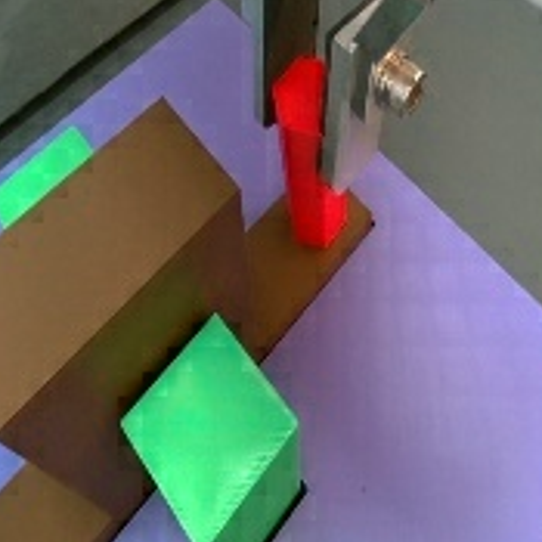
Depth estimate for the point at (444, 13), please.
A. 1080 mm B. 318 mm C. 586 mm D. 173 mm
B
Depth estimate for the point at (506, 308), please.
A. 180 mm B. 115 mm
A
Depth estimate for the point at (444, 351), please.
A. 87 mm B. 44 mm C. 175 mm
C
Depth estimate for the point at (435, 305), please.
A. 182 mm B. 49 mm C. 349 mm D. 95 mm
A
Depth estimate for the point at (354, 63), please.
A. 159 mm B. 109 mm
B
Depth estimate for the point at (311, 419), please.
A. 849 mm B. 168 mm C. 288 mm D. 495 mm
B
